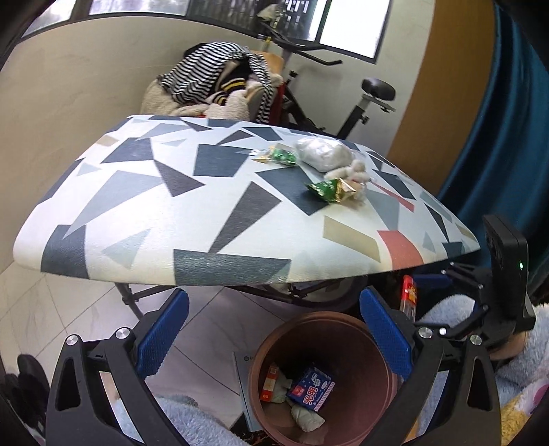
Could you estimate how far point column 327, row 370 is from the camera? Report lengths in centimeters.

41.7

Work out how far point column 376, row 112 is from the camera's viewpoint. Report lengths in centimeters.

112.2

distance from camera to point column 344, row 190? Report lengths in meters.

0.319

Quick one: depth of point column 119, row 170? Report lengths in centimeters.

27.3

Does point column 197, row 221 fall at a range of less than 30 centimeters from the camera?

yep

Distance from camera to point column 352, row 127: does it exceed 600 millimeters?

yep

